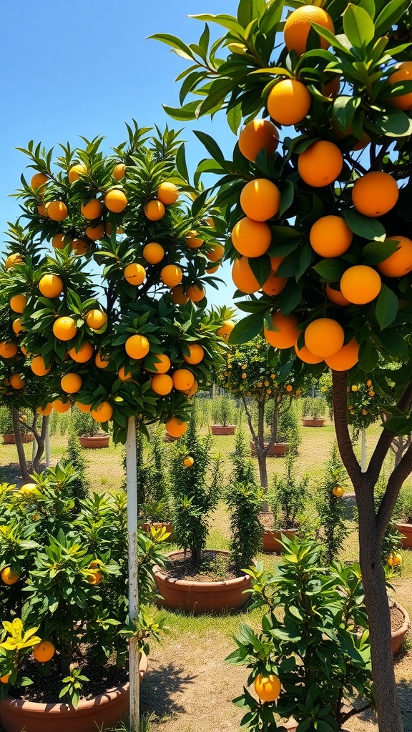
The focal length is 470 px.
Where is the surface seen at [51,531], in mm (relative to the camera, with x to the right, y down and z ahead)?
(-877, 938, 2648)

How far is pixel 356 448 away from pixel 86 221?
901cm

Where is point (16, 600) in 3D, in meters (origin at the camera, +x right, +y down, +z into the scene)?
(-1.07, 1.33, 2.65)

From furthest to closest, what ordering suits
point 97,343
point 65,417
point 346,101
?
point 65,417
point 97,343
point 346,101

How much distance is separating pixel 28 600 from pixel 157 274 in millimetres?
1805

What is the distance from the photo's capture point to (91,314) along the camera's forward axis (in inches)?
77.8

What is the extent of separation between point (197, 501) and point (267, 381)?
2.27 meters

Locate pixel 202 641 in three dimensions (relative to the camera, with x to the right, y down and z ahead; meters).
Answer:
(-0.03, 2.16, 3.66)

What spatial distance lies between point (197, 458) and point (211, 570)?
1.11m

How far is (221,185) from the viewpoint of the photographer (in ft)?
3.23

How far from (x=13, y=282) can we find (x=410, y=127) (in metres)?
1.88

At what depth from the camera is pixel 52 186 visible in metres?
2.44

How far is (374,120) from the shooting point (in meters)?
0.83

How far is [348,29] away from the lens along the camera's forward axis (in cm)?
75

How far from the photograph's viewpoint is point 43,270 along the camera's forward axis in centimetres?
208

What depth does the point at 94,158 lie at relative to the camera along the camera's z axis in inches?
88.0

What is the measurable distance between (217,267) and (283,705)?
1926mm

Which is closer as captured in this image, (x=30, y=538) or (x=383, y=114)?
(x=383, y=114)

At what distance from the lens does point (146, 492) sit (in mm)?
6863

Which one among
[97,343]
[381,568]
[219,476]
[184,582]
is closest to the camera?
[381,568]

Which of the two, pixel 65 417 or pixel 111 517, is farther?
pixel 65 417

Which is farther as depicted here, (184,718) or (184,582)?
(184,582)

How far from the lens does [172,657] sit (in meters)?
3.51
